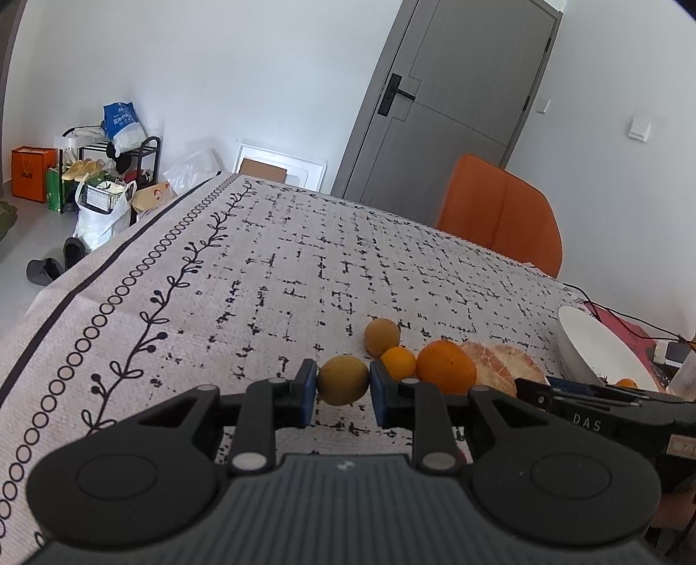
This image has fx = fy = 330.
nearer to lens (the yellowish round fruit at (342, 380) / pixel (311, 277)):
the yellowish round fruit at (342, 380)
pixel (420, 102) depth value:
143.3 cm
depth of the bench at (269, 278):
25.4 cm
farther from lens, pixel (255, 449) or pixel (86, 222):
pixel (86, 222)
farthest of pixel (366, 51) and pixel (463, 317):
pixel (366, 51)
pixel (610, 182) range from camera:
89.2 cm
